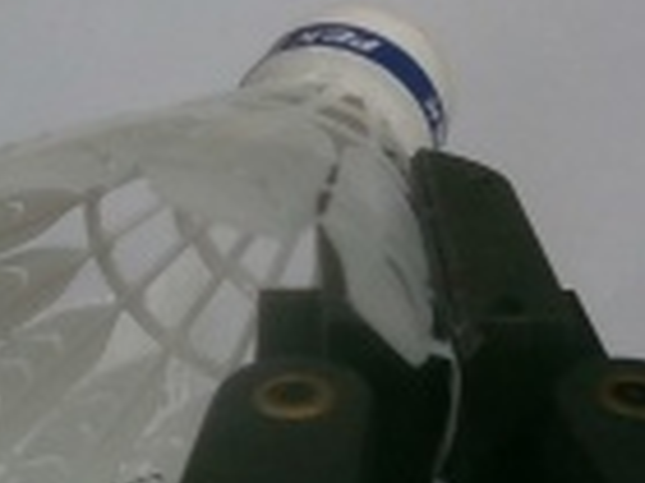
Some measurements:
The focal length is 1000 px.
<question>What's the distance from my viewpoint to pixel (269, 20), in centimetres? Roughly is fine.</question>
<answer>about 41 centimetres</answer>
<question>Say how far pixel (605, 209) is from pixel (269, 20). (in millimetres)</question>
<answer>about 168 millimetres</answer>
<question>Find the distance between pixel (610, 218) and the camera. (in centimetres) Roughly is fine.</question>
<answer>about 44 centimetres</answer>
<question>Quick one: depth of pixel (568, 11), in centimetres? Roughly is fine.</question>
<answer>about 48 centimetres</answer>
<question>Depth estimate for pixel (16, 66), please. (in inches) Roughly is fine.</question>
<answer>about 14 inches</answer>
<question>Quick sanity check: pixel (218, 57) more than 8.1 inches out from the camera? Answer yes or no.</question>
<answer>yes</answer>
